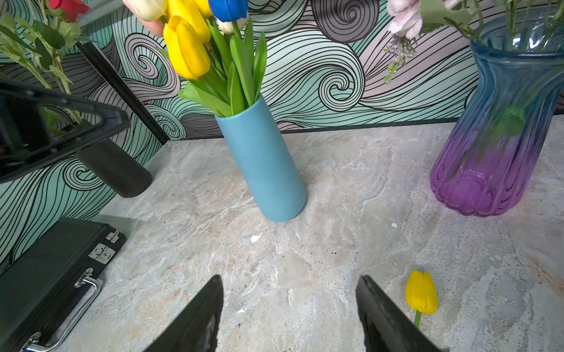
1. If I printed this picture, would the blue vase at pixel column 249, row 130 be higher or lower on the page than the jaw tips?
In the picture, the blue vase at pixel column 249, row 130 appears higher than the jaw tips.
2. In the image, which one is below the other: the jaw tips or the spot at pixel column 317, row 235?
In the image, the jaw tips are below the spot at pixel column 317, row 235.
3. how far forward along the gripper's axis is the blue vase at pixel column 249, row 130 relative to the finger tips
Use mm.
197mm.
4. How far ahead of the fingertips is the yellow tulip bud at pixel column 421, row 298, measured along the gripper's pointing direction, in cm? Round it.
Close to 9cm.
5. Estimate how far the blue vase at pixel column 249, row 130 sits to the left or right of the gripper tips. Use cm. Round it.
Around 5cm left.
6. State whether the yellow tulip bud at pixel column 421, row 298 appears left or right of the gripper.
Right, judging by the image.
